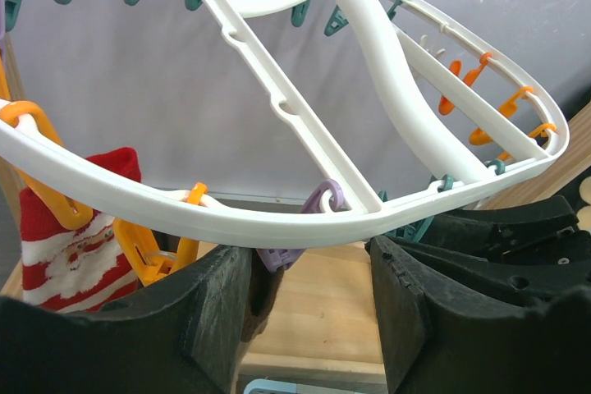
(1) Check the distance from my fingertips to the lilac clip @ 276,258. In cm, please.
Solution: about 2.0 cm
